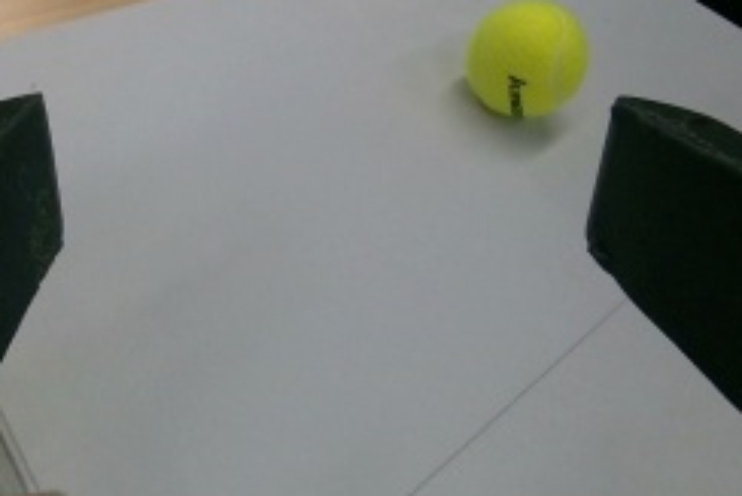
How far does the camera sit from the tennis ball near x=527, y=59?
Looks like 35.0 cm.
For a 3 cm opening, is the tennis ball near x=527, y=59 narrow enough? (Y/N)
N
